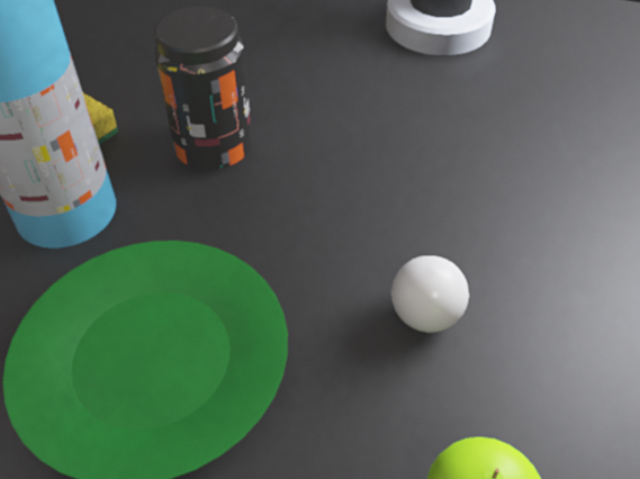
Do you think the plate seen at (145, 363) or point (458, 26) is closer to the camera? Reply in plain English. The plate seen at (145, 363) sits closer.
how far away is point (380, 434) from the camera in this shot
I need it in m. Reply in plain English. About 0.481 m.
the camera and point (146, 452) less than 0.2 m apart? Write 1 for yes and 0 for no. 0
